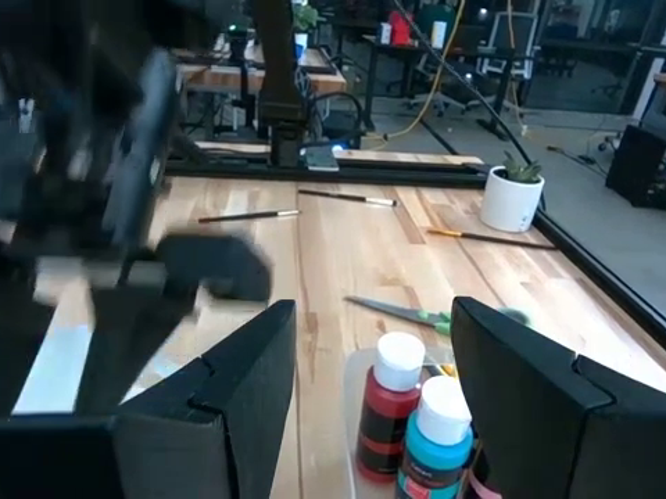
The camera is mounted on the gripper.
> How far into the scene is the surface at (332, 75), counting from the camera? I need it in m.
About 1.693 meters.
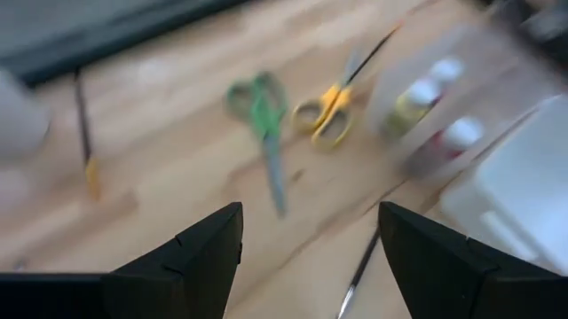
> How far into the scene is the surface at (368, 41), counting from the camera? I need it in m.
About 0.455 meters.
